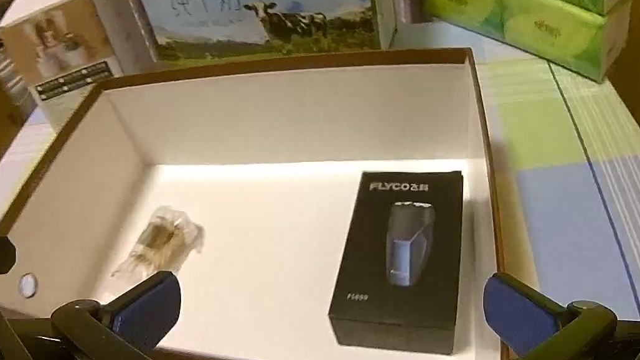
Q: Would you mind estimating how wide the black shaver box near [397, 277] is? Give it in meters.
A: 0.078m
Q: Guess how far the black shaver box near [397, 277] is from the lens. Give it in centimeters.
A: 28.8cm
